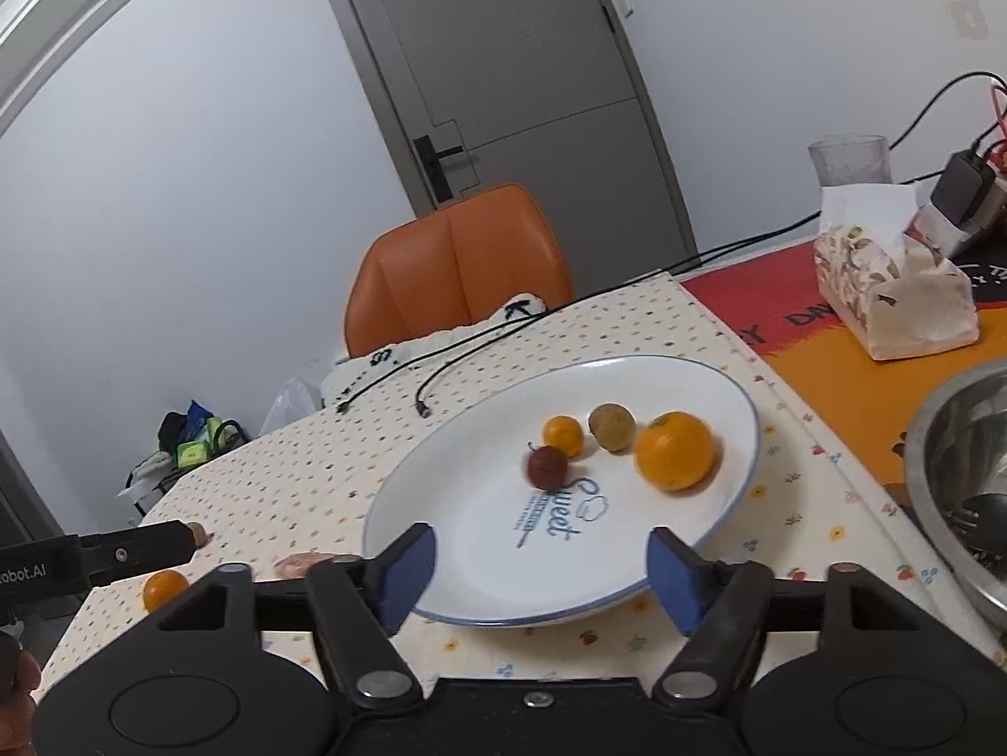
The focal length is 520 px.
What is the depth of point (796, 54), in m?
0.721
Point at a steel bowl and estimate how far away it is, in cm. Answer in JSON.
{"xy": [967, 454], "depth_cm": 16.1}
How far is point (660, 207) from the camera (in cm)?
170.7
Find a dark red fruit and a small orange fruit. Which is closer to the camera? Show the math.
Dark red fruit: at (549, 467), depth: about 28.3 cm
Small orange fruit: at (676, 454), depth: about 23.2 cm
Depths: 23.2 < 28.3
Answer: small orange fruit
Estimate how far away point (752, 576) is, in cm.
8.6
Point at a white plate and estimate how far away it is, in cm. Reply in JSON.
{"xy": [521, 555], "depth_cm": 25.3}
